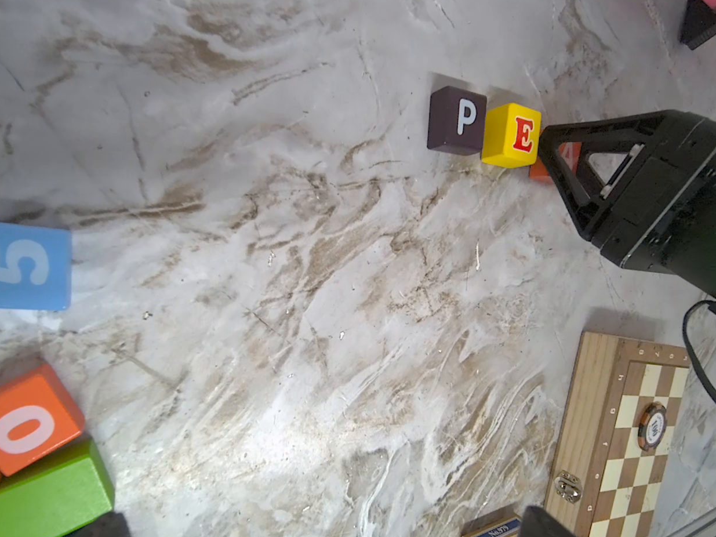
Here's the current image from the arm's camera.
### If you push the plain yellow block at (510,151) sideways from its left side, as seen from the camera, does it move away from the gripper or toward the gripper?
away from the gripper

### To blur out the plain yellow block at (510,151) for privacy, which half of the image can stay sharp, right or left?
left

